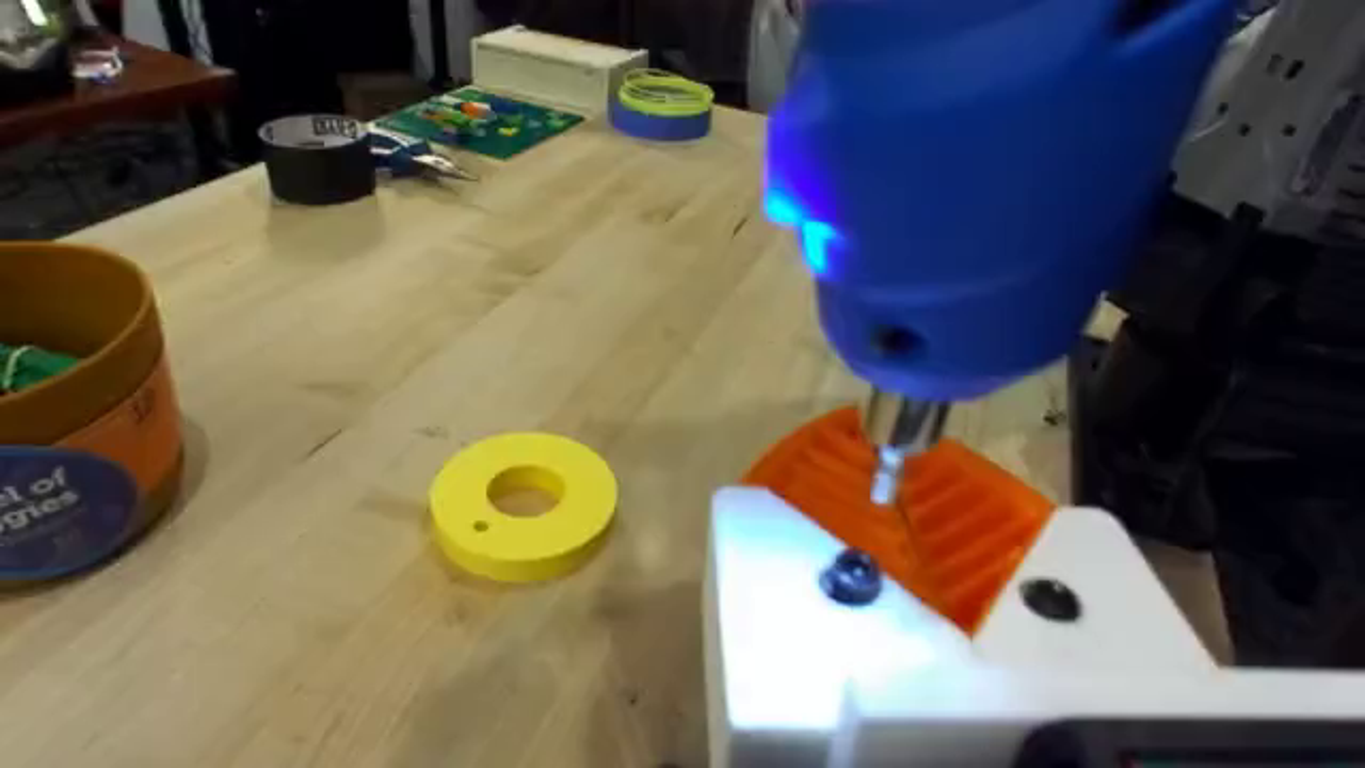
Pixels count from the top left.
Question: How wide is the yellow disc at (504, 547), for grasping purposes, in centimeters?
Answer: A gripper closing on the yellow disc at (504, 547) needs an opening of about 8.4 cm.

